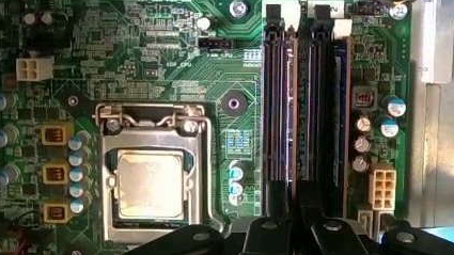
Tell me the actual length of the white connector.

About 21 millimeters

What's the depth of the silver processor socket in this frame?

About 194 millimeters

